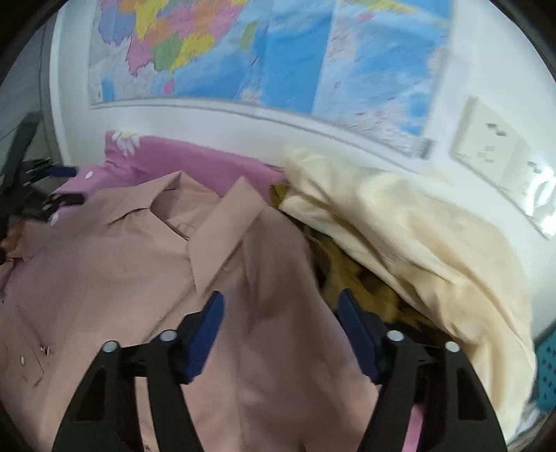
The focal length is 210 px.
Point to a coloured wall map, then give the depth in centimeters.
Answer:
(261, 52), 21.4 centimeters

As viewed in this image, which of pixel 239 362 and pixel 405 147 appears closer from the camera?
pixel 239 362

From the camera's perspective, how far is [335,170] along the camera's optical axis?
166mm

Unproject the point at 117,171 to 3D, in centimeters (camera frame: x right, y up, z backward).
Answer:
(-38.9, 15.2, -39.3)

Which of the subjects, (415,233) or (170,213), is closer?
(415,233)

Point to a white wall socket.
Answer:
[487, 146]

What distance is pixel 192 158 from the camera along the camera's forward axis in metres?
0.34

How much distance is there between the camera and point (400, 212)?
132 millimetres

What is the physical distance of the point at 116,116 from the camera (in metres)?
0.37

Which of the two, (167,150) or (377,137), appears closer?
(377,137)

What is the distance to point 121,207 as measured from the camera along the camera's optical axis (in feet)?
0.75

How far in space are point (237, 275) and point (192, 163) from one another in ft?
0.82

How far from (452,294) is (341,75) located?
0.26 m

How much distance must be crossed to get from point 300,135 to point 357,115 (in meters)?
0.08

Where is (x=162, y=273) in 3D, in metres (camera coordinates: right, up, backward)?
(-0.111, -0.037, -0.182)

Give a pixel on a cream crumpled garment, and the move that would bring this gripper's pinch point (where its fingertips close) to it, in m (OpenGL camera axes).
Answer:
[400, 223], offset (0.082, 0.044, 0.000)

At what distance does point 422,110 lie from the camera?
188mm

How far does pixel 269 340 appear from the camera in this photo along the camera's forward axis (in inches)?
5.53

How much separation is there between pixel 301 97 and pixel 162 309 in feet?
0.95

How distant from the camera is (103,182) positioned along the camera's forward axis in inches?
13.27
